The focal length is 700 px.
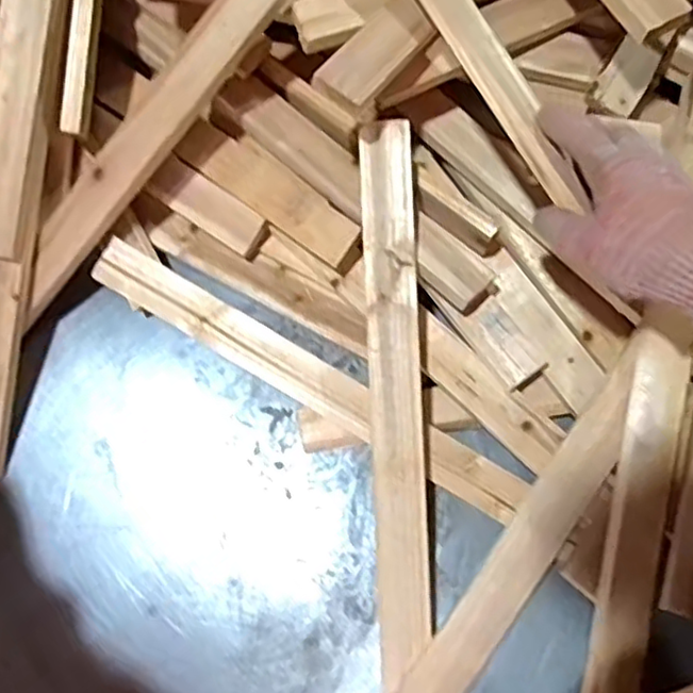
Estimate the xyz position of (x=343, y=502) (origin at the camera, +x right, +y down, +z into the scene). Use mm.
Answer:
(-3, 133, 597)

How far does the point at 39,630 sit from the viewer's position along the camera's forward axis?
0.576 meters

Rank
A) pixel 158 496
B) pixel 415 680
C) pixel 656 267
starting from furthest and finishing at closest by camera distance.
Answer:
pixel 158 496
pixel 415 680
pixel 656 267

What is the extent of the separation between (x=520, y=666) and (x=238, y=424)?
0.309 meters

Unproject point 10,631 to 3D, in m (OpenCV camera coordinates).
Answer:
(-0.273, 0.231, 0.568)

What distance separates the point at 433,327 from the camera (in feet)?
1.935

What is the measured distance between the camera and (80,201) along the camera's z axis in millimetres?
575

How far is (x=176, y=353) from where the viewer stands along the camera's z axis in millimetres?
633

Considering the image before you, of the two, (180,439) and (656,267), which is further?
(180,439)

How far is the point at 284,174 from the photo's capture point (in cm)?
59.5

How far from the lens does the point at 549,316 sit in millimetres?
592

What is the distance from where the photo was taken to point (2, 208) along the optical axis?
1.814ft

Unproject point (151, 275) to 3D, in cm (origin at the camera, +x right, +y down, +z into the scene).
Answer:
(-16.6, -6.1, 59.3)

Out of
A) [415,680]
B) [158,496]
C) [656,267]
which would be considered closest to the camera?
[656,267]

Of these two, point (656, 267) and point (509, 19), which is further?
point (509, 19)

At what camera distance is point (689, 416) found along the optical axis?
52.1 cm

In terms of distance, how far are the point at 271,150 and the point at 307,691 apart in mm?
447

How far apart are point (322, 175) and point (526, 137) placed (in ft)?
0.563

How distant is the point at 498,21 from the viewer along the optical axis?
63.4cm

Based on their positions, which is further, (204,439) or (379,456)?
(204,439)

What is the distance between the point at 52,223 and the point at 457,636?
46.0 cm

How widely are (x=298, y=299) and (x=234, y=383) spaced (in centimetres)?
9.5

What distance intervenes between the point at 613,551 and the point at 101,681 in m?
0.419
